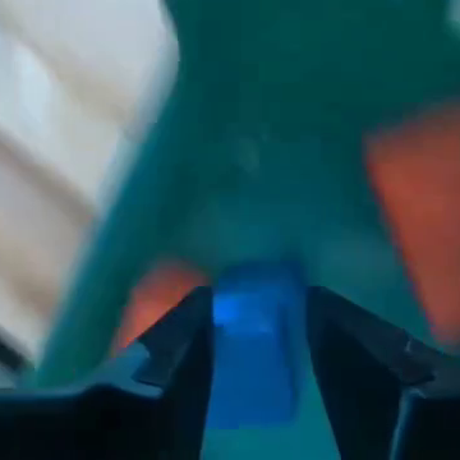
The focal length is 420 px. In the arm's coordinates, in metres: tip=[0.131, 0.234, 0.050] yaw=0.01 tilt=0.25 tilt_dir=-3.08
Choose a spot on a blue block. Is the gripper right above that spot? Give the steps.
Blue block: at (252, 335)
Going straight down, the gripper lands at: (292, 227)
Error right in the image ≈ -0.003 m
Error up in the image ≈ -0.010 m
Image right, in the arm's axes = (cos(yaw), sin(yaw)) = (cos(0.01), sin(0.01)) = (1.000, 0.010)
Image up, in the arm's axes = (-sin(yaw), cos(yaw)) = (-0.010, 1.000)
Move = error right × image right + error up × image up = -0.003 × (1.000, 0.010) + (-0.010) × (-0.010, 1.000) = (-0.003, -0.010) m
Target = tip + move = (0.131, 0.234) + (-0.003, -0.010) = (0.128, 0.224) m
Distance to move = √((-0.003)² + (-0.010)²) = 0.010 m
Lined up (within 0.02 m)? 0.010 < 0.02, so yes
